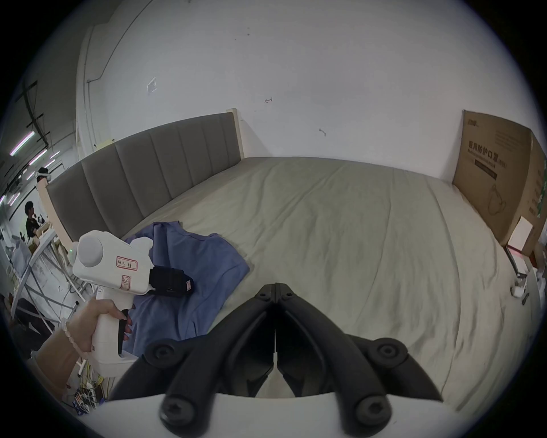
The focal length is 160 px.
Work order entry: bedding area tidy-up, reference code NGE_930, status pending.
Prompt: what's the real distance the point located at (204, 266) to the spot at pixel (171, 131)
(in millimetres) A rough figure will do. Leave out the unit.
Response: 661

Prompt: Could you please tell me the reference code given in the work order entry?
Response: The reference code is NGE_930.

Prompt: is the spot at pixel (282, 216) behind the spot at pixel (171, 131) depth-wise
Write 1 for yes and 0 for no.
Response: 0

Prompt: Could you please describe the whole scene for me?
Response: A bed with a grey padded headboard and a plain greenish-beige sheet stands against a white wall, with a piece of blue clothing lying on it. On the left, a hand holds a white device with a black part at its front, and a large cardboard box stands at the far right. Dark gripper fingers are visible at the bottom of the view.

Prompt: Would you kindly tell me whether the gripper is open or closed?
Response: It looks closed.

Prompt: If I'm looking through this camera, how far away is the spot at pixel (371, 159), in millimetres? A rough figure will do. Leave out the unit.
Response: 808

Prompt: Distance from camera: which is greater, the point located at (204, 266) or the spot at pixel (172, 95)?
Response: spot at pixel (172, 95)

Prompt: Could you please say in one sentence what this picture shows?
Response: The picture shows a wide-angle view from a gripper facing a sheet-covered bed with blue fabric on it, while a person's hand holds a white device at the left.

